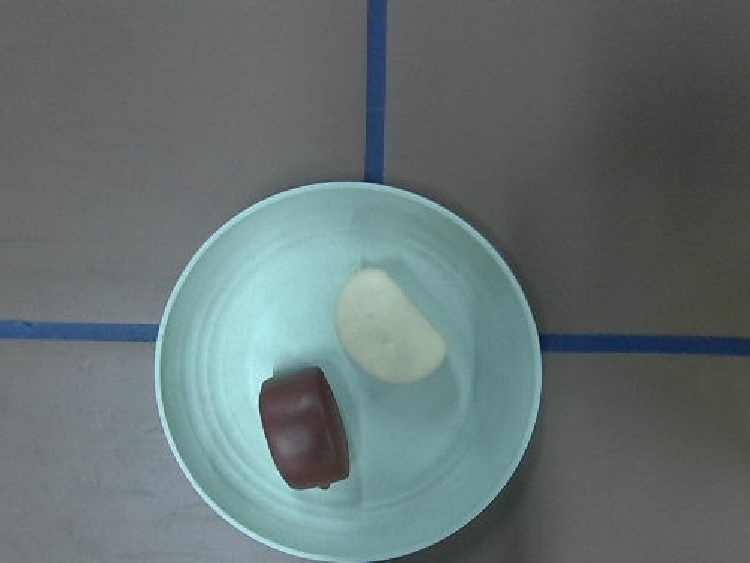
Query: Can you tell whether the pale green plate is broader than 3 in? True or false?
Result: true
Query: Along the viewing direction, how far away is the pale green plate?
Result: Somewhere near 15 in.
